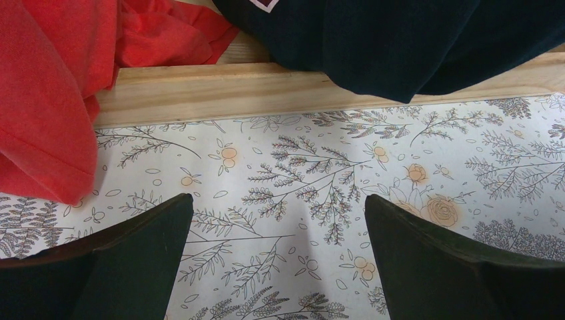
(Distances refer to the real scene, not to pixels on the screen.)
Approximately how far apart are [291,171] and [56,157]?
159mm

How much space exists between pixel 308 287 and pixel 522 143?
0.916ft

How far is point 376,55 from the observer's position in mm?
144

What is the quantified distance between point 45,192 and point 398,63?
231 mm

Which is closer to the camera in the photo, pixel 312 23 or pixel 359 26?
pixel 359 26

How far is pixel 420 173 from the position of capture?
0.26 m

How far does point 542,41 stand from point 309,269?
177mm

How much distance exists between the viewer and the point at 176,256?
0.415 ft

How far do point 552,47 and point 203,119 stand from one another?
0.23 meters

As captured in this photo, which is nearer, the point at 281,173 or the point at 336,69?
the point at 336,69

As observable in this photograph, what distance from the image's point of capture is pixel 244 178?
0.776 ft

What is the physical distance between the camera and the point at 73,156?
0.16m

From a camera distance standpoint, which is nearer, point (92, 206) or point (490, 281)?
point (490, 281)

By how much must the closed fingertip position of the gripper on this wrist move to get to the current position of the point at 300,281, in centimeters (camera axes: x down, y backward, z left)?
(6.4, -5.2, -1.4)

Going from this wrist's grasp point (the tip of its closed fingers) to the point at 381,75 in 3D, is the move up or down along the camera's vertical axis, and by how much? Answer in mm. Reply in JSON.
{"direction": "up", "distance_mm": 66}

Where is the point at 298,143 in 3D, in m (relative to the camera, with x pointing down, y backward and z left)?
(-0.017, -0.261, -0.013)

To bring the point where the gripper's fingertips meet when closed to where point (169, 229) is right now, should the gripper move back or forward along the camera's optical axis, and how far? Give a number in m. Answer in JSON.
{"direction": "back", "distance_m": 0.031}

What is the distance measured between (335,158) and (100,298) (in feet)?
0.69

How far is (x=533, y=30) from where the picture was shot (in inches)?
4.27

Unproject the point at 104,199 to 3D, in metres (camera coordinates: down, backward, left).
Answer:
(0.028, -0.212, 0.133)

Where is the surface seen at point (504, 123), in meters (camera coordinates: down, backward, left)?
(-0.043, -0.313, -0.244)

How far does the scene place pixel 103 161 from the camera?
22.7 cm

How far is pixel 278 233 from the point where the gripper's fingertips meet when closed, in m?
0.08

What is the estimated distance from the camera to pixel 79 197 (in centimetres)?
18.7

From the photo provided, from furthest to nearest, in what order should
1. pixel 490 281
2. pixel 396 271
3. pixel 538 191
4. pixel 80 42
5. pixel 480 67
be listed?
1. pixel 538 191
2. pixel 80 42
3. pixel 480 67
4. pixel 396 271
5. pixel 490 281

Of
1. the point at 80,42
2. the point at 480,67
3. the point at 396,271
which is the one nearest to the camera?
the point at 396,271

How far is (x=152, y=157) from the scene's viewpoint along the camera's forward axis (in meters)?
0.23
